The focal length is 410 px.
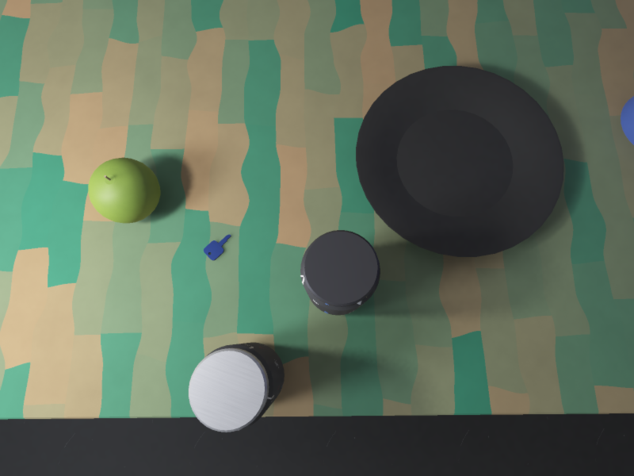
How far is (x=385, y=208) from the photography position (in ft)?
1.693

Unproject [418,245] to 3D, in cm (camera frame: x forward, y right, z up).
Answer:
(50.0, 12.6, -0.9)

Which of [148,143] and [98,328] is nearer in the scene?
[98,328]

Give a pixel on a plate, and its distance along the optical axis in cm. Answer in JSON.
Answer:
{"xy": [460, 161], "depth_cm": 54.3}

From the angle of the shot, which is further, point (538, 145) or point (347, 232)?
point (538, 145)

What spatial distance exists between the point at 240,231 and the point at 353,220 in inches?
5.84

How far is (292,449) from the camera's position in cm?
119.7

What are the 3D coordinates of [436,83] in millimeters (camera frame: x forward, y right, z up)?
(557, 164, 212)

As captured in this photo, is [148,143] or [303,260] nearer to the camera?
[303,260]

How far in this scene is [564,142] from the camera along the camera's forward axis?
0.550m

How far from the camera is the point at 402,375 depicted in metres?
0.486

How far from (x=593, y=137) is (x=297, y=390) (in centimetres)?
51.5

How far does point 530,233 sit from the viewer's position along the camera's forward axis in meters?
0.500

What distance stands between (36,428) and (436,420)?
1.206 meters

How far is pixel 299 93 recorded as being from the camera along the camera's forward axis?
1.891ft

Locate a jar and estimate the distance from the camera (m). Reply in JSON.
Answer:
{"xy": [340, 271], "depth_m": 0.385}

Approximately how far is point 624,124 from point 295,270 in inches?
18.92

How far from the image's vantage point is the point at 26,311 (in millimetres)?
514

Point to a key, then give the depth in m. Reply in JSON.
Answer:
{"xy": [215, 248], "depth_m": 0.524}

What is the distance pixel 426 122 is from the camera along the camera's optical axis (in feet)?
1.827
